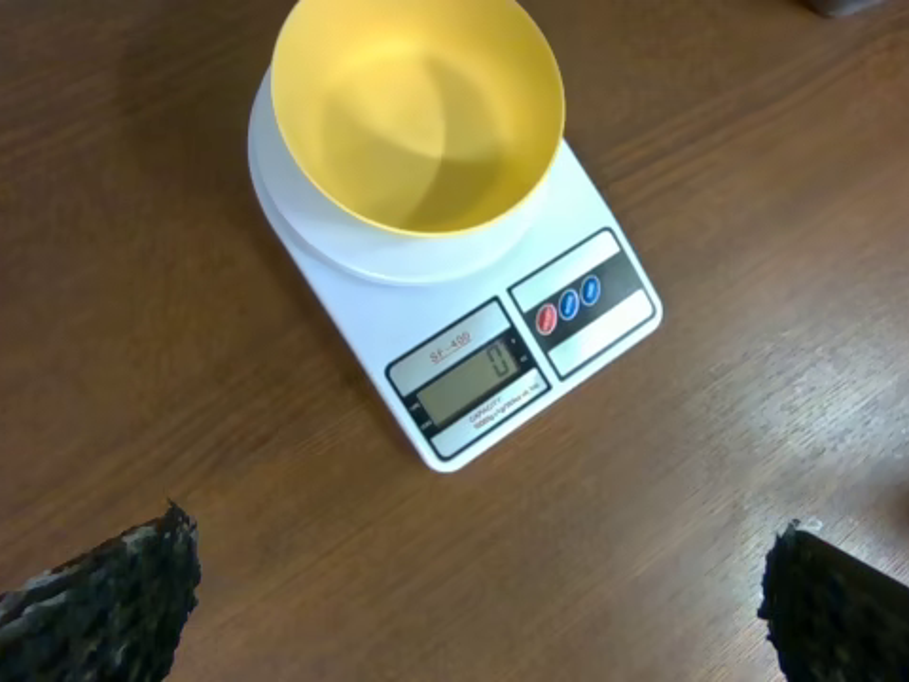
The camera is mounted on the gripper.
The display at (487, 366) sits 8.5 inches from the gripper's fingertips.
The gap from the gripper tips to the pale yellow bowl at (421, 105) is around 9.8 inches.
The white scale at (483, 315) lies ahead of the gripper tips, along the gripper axis, by 8.4 inches.
